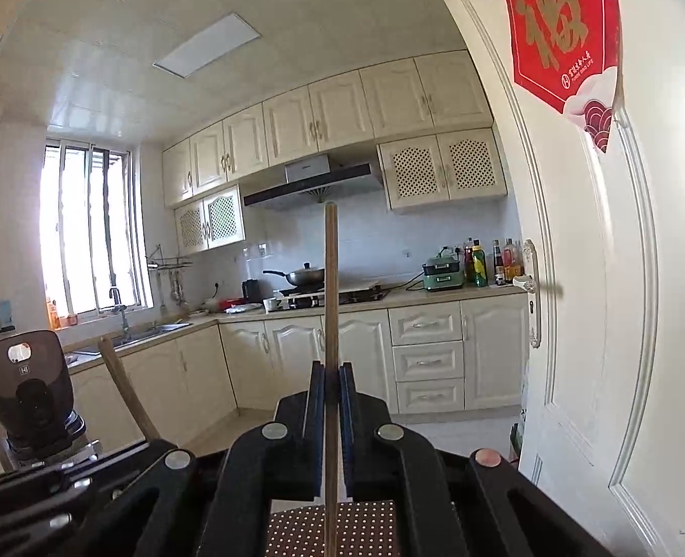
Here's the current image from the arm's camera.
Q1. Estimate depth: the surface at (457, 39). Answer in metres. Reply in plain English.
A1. The image puts the surface at (457, 39) at a depth of 1.41m.

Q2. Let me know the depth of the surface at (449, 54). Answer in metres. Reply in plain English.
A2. From the lens, the surface at (449, 54) is about 1.52m away.

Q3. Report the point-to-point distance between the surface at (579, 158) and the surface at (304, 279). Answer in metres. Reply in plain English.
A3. Measured in 3D, the distance from the surface at (579, 158) to the surface at (304, 279) is 1.83m.

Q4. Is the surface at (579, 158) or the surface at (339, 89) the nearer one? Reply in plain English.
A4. Of the surface at (579, 158) and the surface at (339, 89), the shallower in depth is the surface at (579, 158).

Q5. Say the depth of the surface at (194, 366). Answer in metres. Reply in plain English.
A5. The range from the camera to the surface at (194, 366) is 1.76m.

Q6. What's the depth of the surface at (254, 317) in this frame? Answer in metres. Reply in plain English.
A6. The surface at (254, 317) has a depth from the camera of 1.95m.

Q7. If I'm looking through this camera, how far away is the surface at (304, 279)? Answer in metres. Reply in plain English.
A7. The distance between the lens and the surface at (304, 279) is 2.06m.

